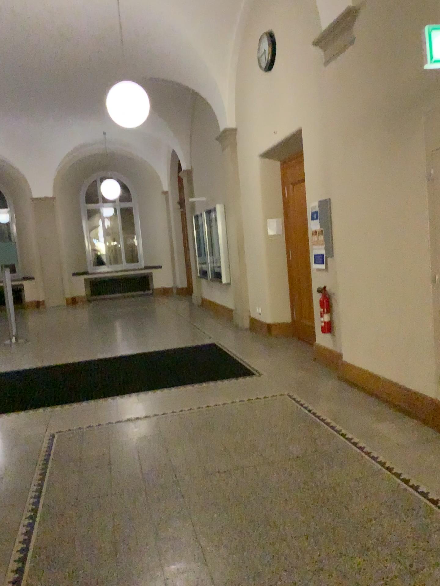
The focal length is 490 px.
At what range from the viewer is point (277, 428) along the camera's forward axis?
12.2 feet

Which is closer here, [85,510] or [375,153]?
[85,510]

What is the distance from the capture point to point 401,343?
12.6ft

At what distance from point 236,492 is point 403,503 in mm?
901

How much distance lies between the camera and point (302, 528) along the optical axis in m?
2.40

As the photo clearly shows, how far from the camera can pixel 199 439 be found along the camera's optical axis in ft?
11.8

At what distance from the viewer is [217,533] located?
2.42 m

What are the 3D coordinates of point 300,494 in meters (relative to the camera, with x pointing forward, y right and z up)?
(2.71, 0.45, -1.16)

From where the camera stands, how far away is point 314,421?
3.79 meters

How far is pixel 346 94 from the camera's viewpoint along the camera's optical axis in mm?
4242

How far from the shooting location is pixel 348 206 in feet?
14.6

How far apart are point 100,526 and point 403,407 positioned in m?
2.43

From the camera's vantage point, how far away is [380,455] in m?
3.12

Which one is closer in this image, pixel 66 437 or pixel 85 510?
pixel 85 510

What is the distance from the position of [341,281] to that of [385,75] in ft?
6.06

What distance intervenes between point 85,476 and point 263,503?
121cm

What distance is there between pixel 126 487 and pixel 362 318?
8.32 ft

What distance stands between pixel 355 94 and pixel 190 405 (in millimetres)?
3056

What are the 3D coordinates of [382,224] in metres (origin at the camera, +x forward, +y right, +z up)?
(3.91, 1.31, 0.50)

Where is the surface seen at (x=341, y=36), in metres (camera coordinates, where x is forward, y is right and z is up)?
(4.20, 1.05, 2.15)
